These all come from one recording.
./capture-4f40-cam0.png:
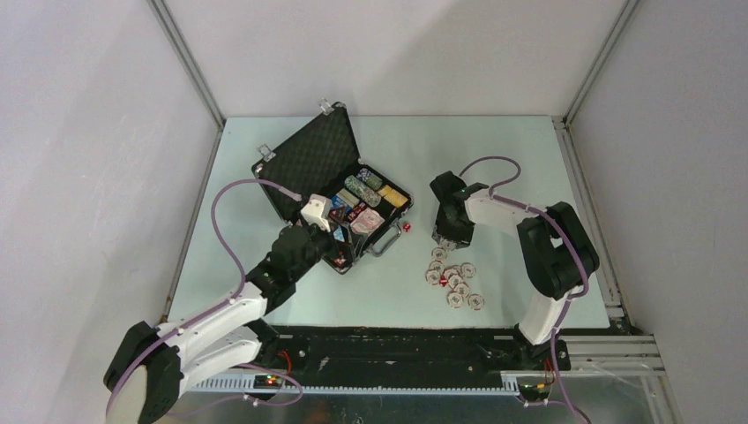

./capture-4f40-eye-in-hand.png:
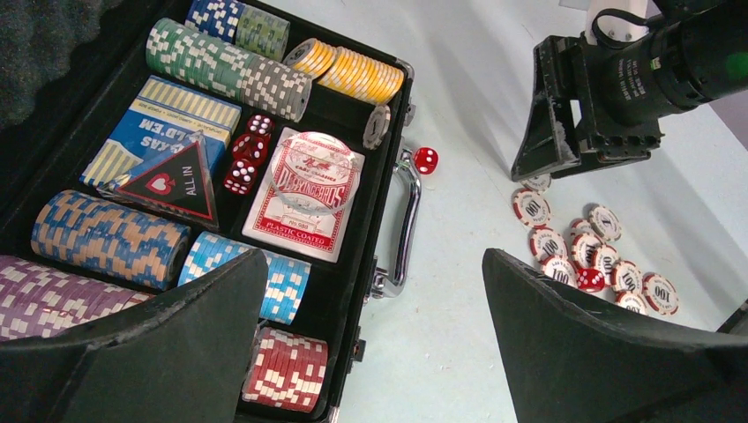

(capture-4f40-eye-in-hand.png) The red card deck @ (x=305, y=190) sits two hundred sixty-four millimetres from the camera.
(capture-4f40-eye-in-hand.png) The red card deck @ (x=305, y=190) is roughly sixty-four millimetres across.
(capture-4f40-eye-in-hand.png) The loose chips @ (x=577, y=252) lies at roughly three hundred forty-nine millimetres from the camera.
